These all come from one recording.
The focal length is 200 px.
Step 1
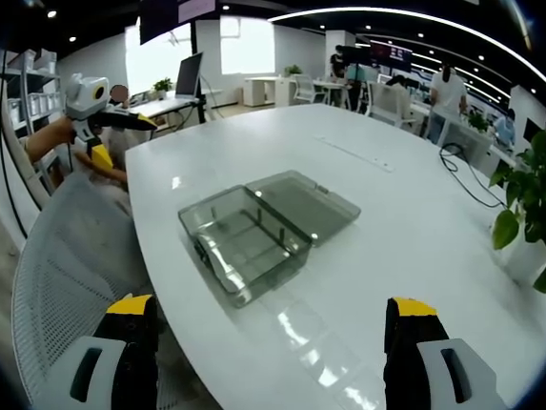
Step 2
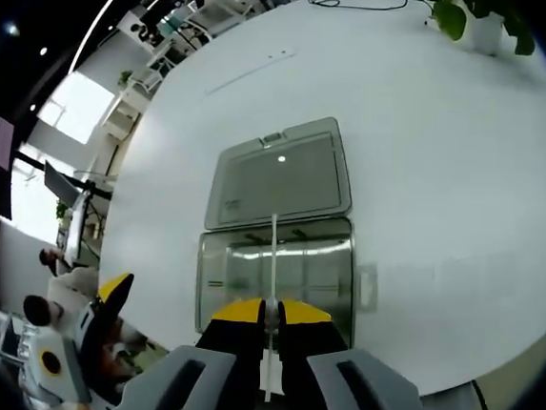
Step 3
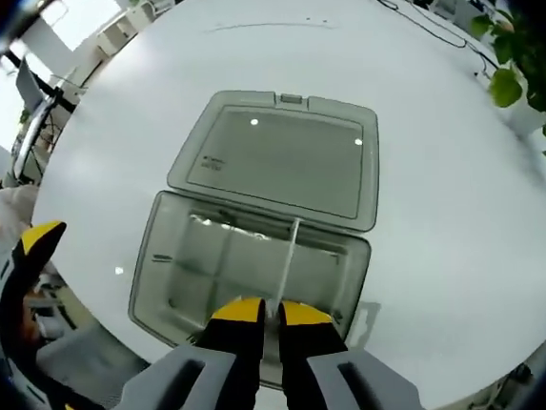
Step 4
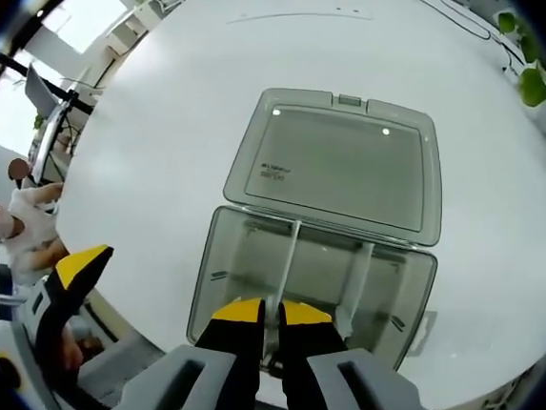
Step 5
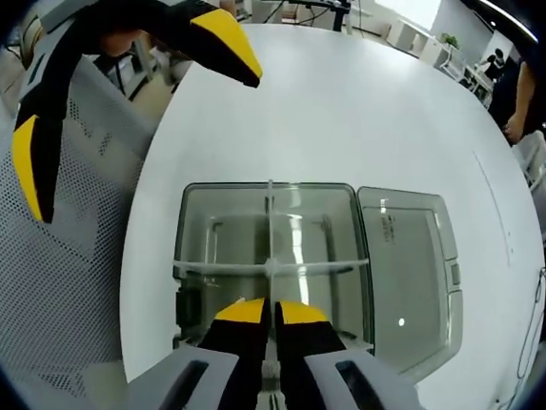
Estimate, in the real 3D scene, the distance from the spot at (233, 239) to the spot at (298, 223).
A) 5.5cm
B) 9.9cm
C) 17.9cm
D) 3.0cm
A
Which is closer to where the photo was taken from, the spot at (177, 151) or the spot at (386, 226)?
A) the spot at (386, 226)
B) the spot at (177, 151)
A
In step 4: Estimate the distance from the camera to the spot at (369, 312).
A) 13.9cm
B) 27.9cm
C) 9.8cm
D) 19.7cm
A
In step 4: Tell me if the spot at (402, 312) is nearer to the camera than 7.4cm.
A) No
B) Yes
A
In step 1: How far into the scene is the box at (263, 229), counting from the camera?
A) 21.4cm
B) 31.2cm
B
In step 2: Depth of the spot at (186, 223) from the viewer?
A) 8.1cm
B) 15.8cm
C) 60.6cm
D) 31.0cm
D
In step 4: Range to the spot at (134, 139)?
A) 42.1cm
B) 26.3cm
B
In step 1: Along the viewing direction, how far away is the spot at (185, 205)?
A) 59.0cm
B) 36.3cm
B
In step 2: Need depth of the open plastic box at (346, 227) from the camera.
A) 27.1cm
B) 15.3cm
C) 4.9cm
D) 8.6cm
B
